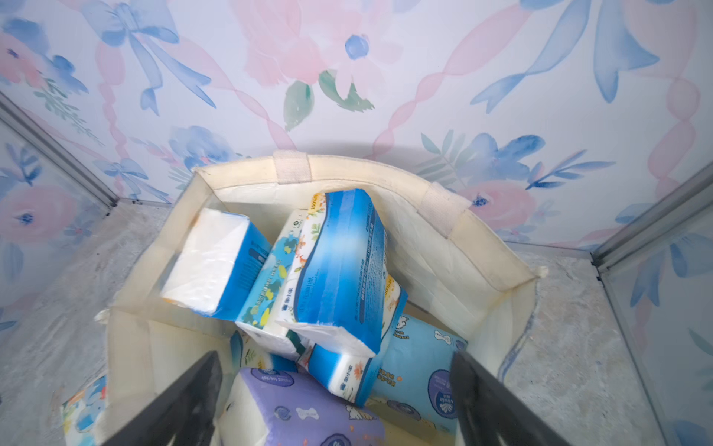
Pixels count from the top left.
Fingertips to the upended tissue pack at x=332, y=305, what's the distance?
99 mm, roughly.
how much further does the gripper need to advance to be level with the blue-and-white tissue pack at x=226, y=248
147 mm more.
How far to the side of the end effector does the blue-and-white tissue pack at x=226, y=248 lie?
114 mm left or so.
